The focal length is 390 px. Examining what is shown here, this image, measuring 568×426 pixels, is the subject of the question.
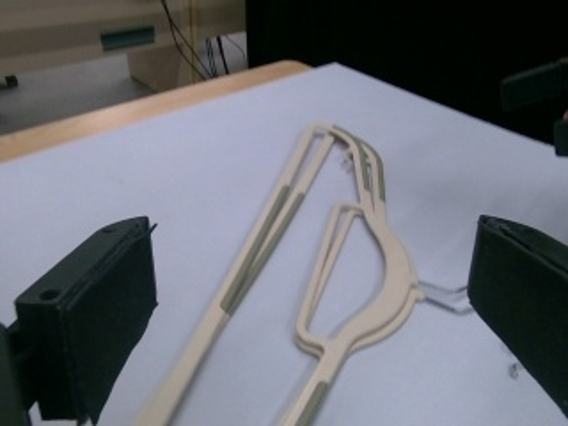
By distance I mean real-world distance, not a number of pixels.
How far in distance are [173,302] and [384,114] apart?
38.8 centimetres

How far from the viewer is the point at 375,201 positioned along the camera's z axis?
1.195ft

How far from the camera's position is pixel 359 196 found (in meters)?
0.372

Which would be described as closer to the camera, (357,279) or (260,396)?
(260,396)

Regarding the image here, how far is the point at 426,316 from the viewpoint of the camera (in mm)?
270

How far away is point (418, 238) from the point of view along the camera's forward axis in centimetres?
33.3

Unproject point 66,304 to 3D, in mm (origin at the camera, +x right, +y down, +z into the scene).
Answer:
(-36, 15, 61)

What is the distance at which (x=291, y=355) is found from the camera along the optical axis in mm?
236

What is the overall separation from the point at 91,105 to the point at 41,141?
1.426m

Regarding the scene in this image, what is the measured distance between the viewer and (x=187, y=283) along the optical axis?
270 millimetres

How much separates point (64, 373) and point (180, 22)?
161.8cm

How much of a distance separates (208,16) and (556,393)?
1.692 meters

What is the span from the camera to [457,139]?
48.2cm

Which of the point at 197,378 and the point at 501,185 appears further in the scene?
the point at 501,185

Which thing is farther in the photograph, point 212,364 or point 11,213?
point 11,213

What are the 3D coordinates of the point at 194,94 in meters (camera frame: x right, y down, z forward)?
(-0.130, -0.171, 0.551)

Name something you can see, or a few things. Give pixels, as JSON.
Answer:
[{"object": "hangers", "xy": [375, 293]}]

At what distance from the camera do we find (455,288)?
0.293m
